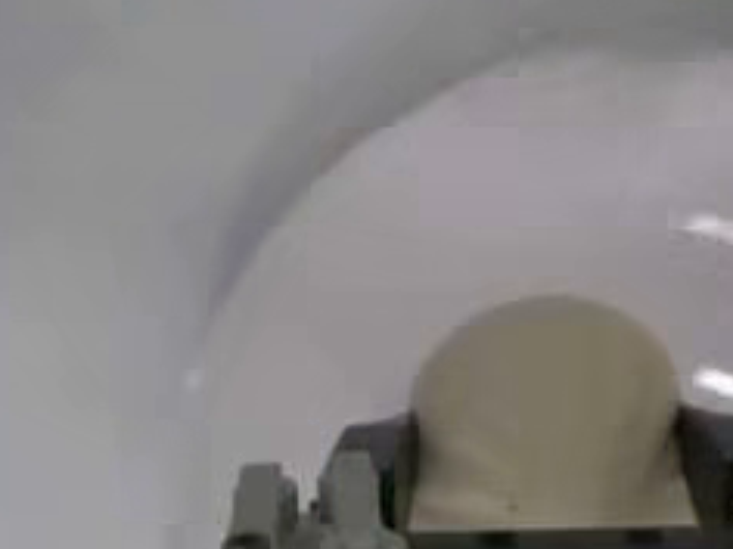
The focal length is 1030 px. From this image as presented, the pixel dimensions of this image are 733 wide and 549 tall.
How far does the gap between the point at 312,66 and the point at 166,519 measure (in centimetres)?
16.0

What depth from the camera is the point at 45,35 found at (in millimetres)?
369

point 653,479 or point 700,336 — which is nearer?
point 653,479

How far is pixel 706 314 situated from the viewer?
32.8cm

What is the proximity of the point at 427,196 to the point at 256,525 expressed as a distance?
175mm

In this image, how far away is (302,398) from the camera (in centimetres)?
34.2

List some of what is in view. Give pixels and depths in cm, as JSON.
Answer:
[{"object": "baozi", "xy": [541, 407], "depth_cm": 22.0}]

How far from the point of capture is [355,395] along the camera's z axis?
0.343 meters

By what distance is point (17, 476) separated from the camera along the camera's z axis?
376 millimetres

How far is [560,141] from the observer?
12.75 inches

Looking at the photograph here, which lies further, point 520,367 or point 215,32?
point 215,32

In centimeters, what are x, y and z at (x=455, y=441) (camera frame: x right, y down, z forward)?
(2.0, 3.6, 22.3)

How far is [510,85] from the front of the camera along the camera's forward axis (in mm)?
319

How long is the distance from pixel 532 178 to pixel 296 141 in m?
0.082

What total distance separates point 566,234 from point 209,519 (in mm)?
147

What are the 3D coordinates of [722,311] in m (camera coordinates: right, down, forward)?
(0.117, 0.012, 0.327)

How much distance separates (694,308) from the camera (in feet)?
1.077
